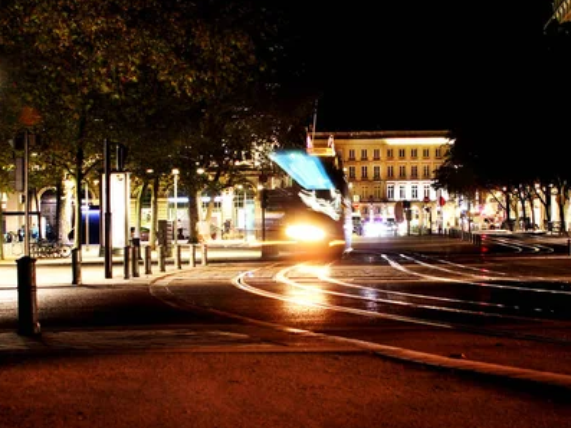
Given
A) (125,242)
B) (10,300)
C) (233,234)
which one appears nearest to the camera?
(10,300)

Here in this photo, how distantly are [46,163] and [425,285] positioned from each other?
26775 millimetres

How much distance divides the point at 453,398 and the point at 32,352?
16.4 feet

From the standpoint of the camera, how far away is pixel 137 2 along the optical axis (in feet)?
48.7

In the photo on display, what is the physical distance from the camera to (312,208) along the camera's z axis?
38949 millimetres

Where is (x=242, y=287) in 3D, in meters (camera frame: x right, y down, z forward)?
(-1.01, 1.74, 21.35)

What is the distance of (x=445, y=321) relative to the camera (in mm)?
13386

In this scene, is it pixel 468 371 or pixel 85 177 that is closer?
pixel 468 371

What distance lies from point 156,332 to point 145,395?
4823 millimetres

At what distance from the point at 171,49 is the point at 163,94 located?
22.2 meters

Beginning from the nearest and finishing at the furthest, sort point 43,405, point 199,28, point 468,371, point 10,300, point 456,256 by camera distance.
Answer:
point 43,405 → point 468,371 → point 199,28 → point 10,300 → point 456,256

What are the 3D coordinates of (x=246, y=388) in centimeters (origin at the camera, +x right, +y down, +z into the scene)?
(-33, 149, 768)

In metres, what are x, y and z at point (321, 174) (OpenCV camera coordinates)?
(1.72, -1.88, 43.33)

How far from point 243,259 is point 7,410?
106 feet

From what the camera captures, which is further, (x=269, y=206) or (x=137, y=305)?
(x=269, y=206)

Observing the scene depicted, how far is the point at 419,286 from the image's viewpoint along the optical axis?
68.5 ft

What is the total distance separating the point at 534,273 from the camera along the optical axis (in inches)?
1017

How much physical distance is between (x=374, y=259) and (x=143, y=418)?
30.2 meters

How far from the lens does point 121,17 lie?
14.9 m

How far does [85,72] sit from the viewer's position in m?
16.6

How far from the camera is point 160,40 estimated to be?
50.7 feet

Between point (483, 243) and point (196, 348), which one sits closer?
point (196, 348)

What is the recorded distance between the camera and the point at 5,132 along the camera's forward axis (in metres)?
36.5
